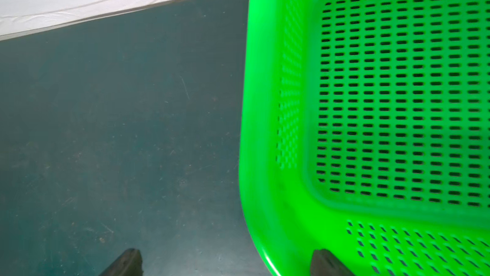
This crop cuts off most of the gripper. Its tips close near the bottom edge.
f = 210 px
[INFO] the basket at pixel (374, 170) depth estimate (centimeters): 17.0
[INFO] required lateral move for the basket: right
